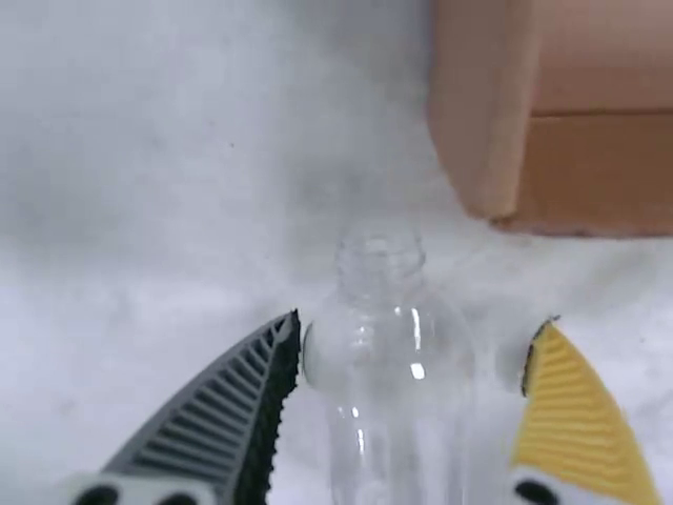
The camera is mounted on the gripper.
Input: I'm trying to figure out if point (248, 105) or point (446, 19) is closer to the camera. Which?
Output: point (446, 19)
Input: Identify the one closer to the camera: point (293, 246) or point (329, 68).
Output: point (329, 68)
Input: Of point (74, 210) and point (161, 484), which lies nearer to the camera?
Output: point (161, 484)
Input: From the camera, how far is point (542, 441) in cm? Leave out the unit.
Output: 8.7
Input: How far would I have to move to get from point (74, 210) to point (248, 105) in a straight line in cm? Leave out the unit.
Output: 5.5
